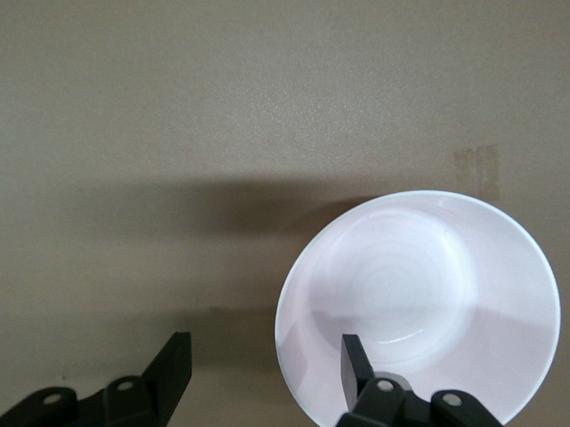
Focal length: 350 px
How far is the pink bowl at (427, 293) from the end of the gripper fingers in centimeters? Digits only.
8.9
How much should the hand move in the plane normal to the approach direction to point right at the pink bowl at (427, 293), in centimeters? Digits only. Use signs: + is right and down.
(8.5, -2.0)
